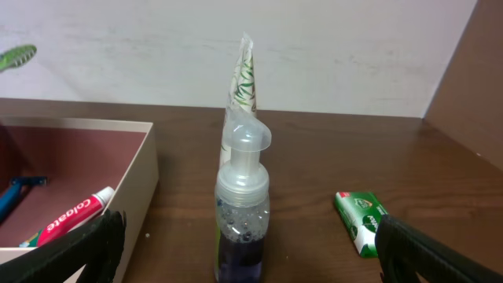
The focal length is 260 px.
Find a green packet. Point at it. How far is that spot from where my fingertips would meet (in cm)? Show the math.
Where the fingertips would meet: pixel (248, 234), depth ≈ 9.5 cm
Green packet: pixel (360, 208), depth ≈ 31.7 cm
Ahead = object depth − fingertip depth = 31.7 − 9.5 = 22.2 cm
Right of the fingertips ≈ 13.9 cm
Down from the fingertips ≈ 5.0 cm
Straight-line distance = √(ahead² + right² + down²) = √(22.2² + 13.9² + 5.0²) = 26.7 cm
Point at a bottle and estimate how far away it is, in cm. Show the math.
Pixel: (241, 188)
Edges: (215, 194), (268, 195)
Size in the image = √((268 − 215)² + (195 − 194)²) = 53 px
Physical size ≈ 4.1 cm
Depth = focal length × physical size / size in the image = 260 × 4.1 / 53 = 20.1 cm
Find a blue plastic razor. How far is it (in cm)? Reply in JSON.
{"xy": [12, 200], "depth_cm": 29.4}
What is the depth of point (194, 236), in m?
0.296
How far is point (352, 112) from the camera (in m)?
0.644
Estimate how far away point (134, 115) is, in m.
0.545
